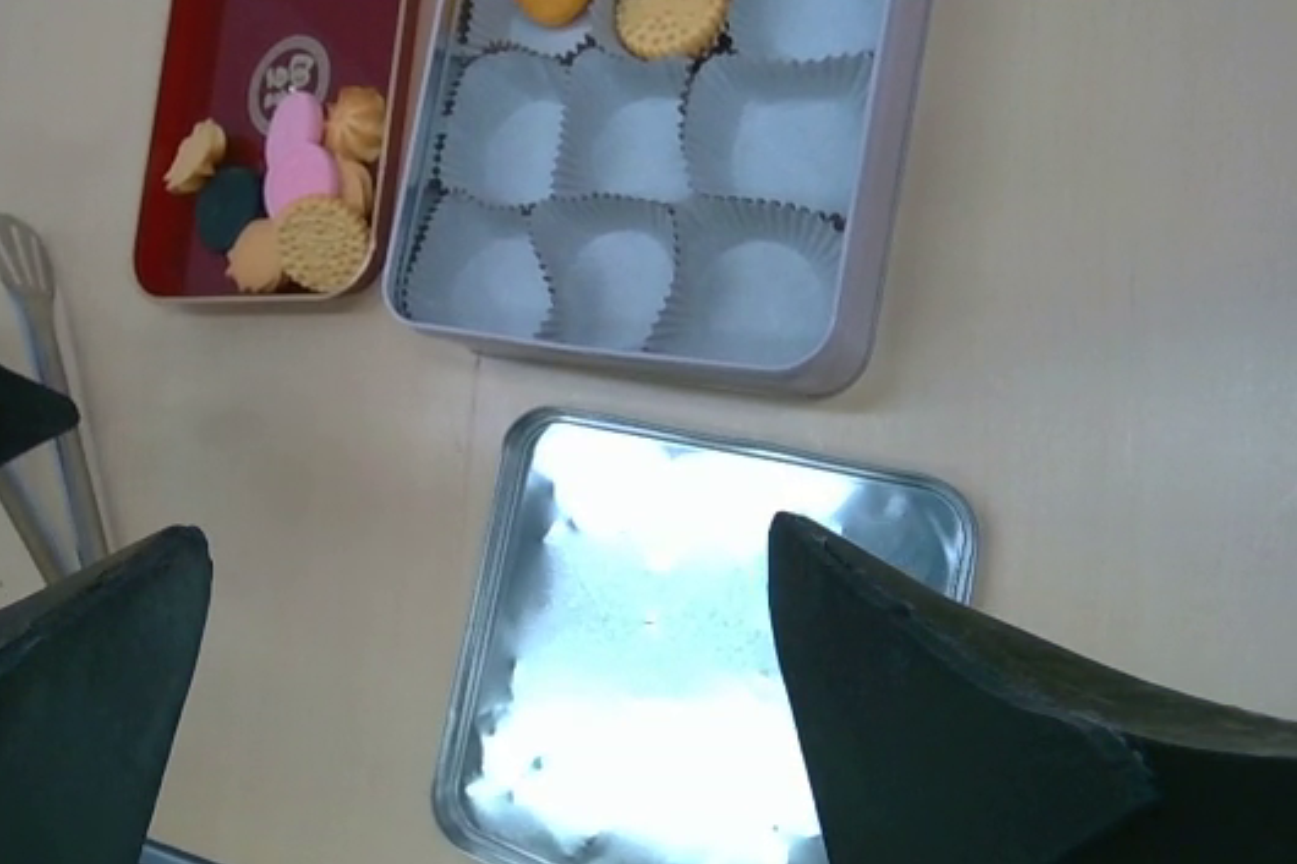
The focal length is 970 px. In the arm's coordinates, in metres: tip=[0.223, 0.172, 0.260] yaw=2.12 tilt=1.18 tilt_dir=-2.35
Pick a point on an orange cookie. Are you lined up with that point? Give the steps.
Orange cookie: pixel (326, 243)
Spot straight below the gripper: (840, 603)
Gap right in the picture ≈ -0.209 m
Gap up in the picture ≈ 0.170 m
Picture right, in the arm's axes = (cos(yaw), sin(yaw)) = (cos(2.12), sin(2.12)) = (-0.522, 0.853)
Picture up, in the arm's axes = (-sin(yaw), cos(yaw)) = (-0.853, -0.522)
Move = gap right × picture right + gap up × picture up = -0.209 × (-0.522, 0.853) + 0.170 × (-0.853, -0.522) = (-0.036, -0.267) m
New position = tip + move = (0.223, 0.172) + (-0.036, -0.267) = (0.187, -0.095) m
Length of the move = √((-0.036)² + (-0.267)²) = 0.269 m
Lined up (within 0.02 m)? 0.269 ≥ 0.02, so no
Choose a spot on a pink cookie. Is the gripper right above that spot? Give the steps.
Pink cookie: pixel (304, 170)
Spot straight below the gripper: (840, 603)
Gap right in the picture ≈ -0.219 m
Gap up in the picture ≈ 0.208 m
Picture right, in the arm's axes = (cos(yaw), sin(yaw)) = (cos(2.12), sin(2.12)) = (-0.522, 0.853)
Picture up, in the arm's axes = (-sin(yaw), cos(yaw)) = (-0.853, -0.522)
Move = gap right × picture right + gap up × picture up = -0.219 × (-0.522, 0.853) + 0.208 × (-0.853, -0.522) = (-0.063, -0.295) m
New position = tip + move = (0.223, 0.172) + (-0.063, -0.295) = (0.160, -0.123) m
Length of the move = √((-0.063)² + (-0.295)²) = 0.302 m
Lined up (within 0.02 m)? 0.302 ≥ 0.02, so no
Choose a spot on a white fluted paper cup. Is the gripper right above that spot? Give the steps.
White fluted paper cup: pixel (772, 130)
Spot straight below the gripper: (840, 603)
Gap right in the picture ≈ -0.005 m
Gap up in the picture ≈ 0.178 m
Picture right, in the arm's axes = (cos(yaw), sin(yaw)) = (cos(2.12), sin(2.12)) = (-0.522, 0.853)
Picture up, in the arm's axes = (-sin(yaw), cos(yaw)) = (-0.853, -0.522)
Move = gap right × picture right + gap up × picture up = -0.005 × (-0.522, 0.853) + 0.178 × (-0.853, -0.522) = (-0.149, -0.097) m
New position = tip + move = (0.223, 0.172) + (-0.149, -0.097) = (0.074, 0.075) m
Length of the move = √((-0.149)² + (-0.097)²) = 0.178 m
Lined up (within 0.02 m)? 0.178 ≥ 0.02, so no
